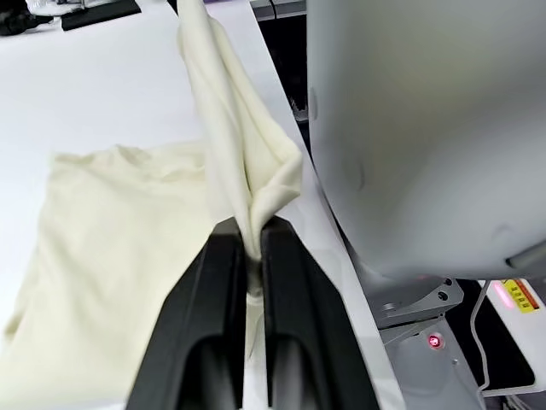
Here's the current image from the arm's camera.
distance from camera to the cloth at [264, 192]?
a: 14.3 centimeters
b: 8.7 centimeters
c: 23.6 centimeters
b
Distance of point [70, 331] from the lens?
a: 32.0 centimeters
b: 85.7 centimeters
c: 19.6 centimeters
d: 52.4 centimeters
c
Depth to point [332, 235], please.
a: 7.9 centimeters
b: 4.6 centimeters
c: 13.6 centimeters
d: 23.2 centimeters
d
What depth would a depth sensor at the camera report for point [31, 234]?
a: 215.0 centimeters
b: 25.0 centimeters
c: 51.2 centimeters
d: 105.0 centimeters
b
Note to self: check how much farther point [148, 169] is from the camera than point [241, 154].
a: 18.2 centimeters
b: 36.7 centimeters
a
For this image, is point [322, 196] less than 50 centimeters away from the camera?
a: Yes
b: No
a
